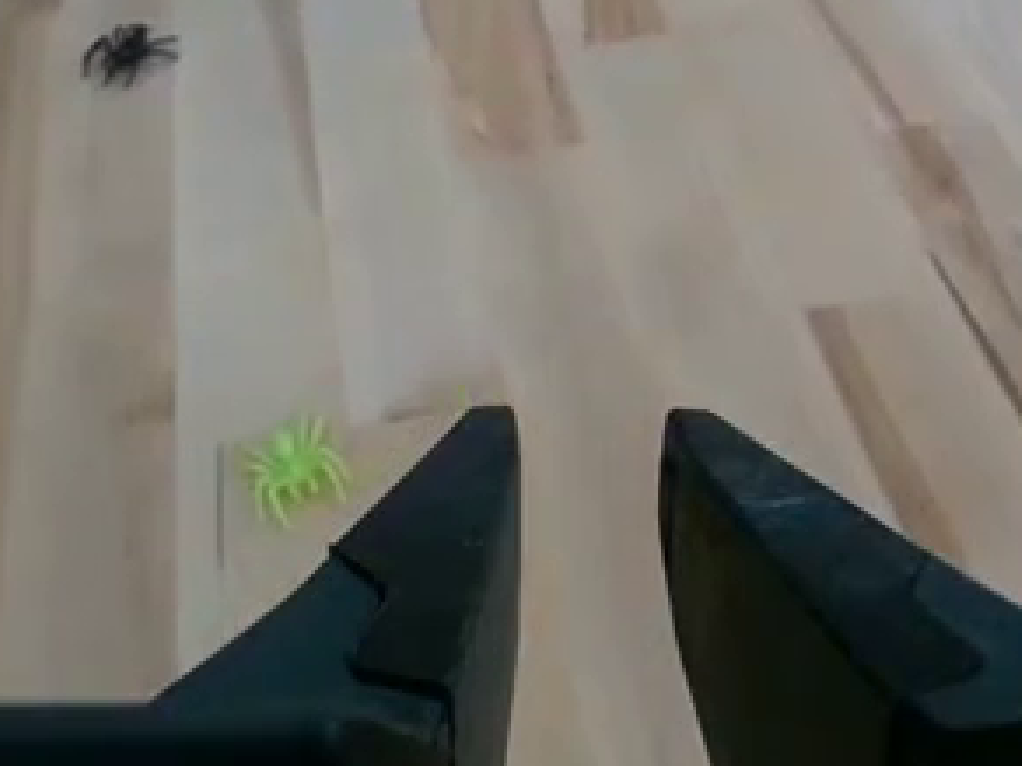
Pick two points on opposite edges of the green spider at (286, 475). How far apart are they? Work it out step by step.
True span ≈ 2.3 cm
Edge pixels: (254, 492), (336, 451)
Span in the image = √((336 − 254)² + (492 − 451)²) = 92 px
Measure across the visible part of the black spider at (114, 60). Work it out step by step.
True span ≈ 3.2 cm
Edge pixels: (86, 76), (166, 33)
Span in the image = √((166 − 86)² + (76 − 33)²) = 91 px
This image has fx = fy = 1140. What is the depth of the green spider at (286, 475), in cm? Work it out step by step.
Depth = focal length × true span ÷ span in the image = 1140 × 2.3 ÷ 92 = 28.5 cm
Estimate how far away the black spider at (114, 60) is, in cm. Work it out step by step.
Depth = focal length × true span ÷ span in the image = 1140 × 3.2 ÷ 91 = 40.1 cm
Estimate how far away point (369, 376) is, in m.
0.314
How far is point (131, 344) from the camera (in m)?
0.325
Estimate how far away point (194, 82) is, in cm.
39.8
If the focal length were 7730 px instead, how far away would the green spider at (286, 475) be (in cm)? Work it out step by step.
Depth = focal length × true span ÷ span in the image = 7730 × 2.3 ÷ 92 = 193.2 cm
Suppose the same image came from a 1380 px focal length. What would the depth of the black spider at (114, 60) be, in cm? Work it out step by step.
Depth = focal length × true span ÷ span in the image = 1380 × 3.2 ÷ 91 = 48.5 cm
